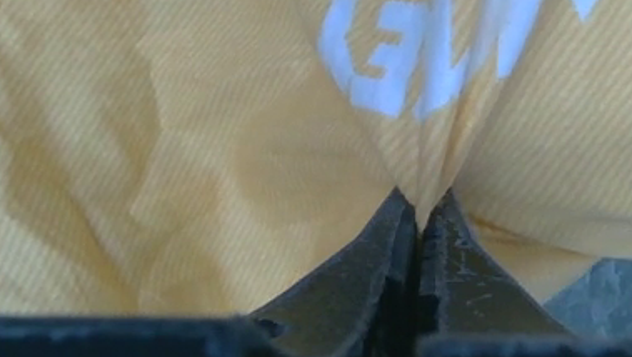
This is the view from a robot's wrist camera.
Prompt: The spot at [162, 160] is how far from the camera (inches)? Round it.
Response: 9

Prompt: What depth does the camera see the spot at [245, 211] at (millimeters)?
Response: 228

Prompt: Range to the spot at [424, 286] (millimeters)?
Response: 96

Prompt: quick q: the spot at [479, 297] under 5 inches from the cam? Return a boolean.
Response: True

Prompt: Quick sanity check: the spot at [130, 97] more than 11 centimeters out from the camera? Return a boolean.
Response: True

